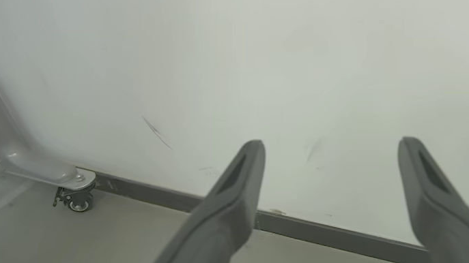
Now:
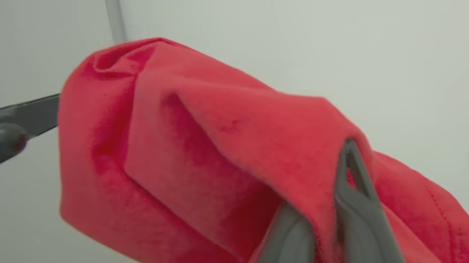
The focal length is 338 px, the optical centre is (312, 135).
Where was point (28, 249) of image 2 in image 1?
out of view
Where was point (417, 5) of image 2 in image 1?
out of view
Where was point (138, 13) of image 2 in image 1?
out of view
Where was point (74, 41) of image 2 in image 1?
out of view
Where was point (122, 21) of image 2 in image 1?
out of view
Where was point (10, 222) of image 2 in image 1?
out of view
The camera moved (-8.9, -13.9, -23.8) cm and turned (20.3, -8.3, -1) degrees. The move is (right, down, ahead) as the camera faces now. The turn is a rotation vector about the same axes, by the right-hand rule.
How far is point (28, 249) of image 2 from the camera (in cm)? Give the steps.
In image 1: out of view, so can't triangulate
Depth ≈ 61.8 cm
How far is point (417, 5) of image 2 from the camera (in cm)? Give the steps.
In image 1: out of view, so can't triangulate
Depth ≈ 49.3 cm
